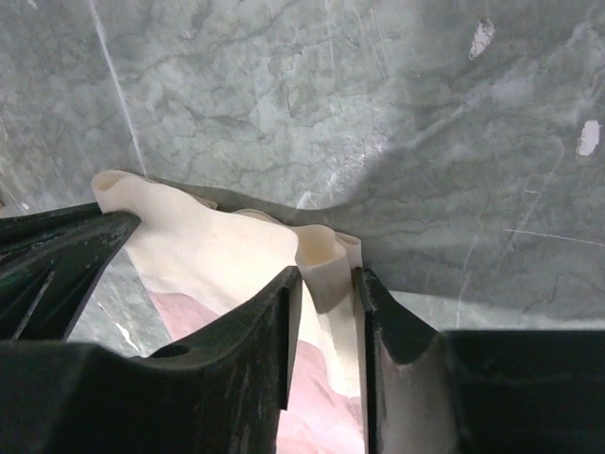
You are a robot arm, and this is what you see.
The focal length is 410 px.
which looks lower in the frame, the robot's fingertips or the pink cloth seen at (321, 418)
the pink cloth seen at (321, 418)
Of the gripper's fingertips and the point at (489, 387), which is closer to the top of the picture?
the gripper's fingertips
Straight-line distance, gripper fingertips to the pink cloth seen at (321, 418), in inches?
5.4 inches
